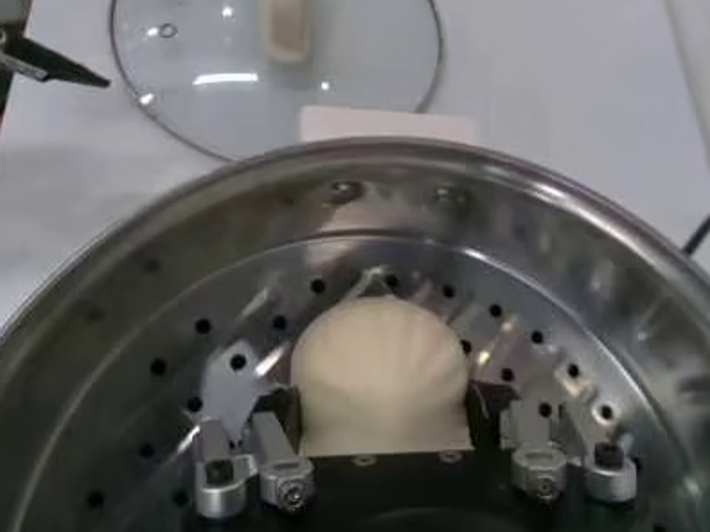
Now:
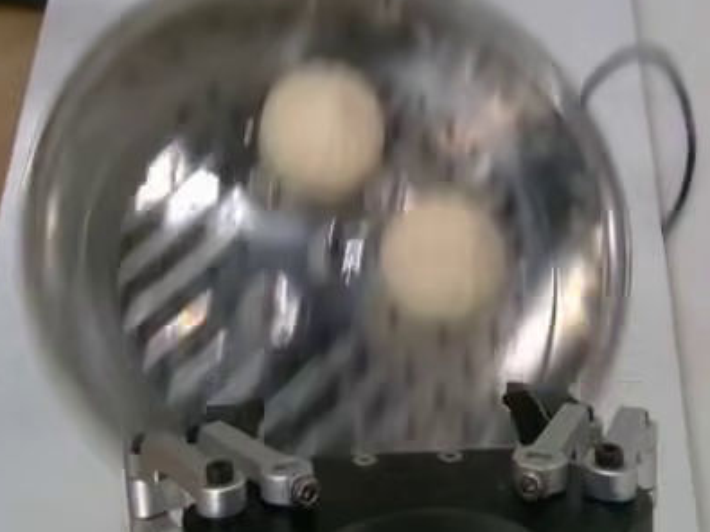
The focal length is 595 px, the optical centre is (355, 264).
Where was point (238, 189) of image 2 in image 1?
hidden
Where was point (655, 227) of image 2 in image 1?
out of view
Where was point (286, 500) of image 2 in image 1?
on the gripper
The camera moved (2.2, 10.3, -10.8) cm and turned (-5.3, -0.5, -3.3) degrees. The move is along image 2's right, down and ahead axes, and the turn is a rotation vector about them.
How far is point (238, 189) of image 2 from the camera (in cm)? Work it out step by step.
Same point in image 1: hidden, so can't triangulate
Estimated depth ≈ 35.6 cm
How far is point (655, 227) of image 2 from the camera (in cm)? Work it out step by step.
Same point in image 1: out of view, so can't triangulate
Estimated depth ≈ 58.0 cm
